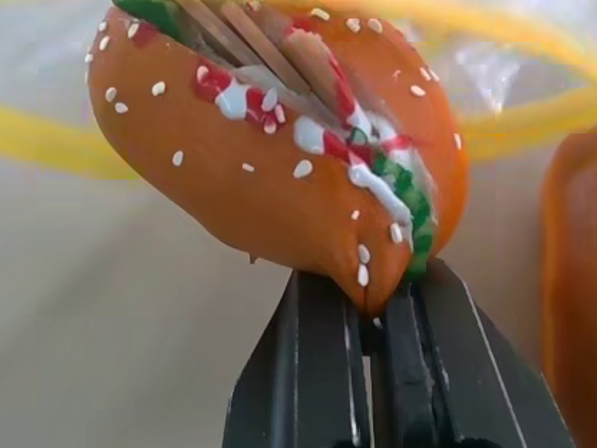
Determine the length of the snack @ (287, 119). approximately 0.07 m
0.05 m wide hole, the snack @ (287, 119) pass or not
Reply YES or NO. YES
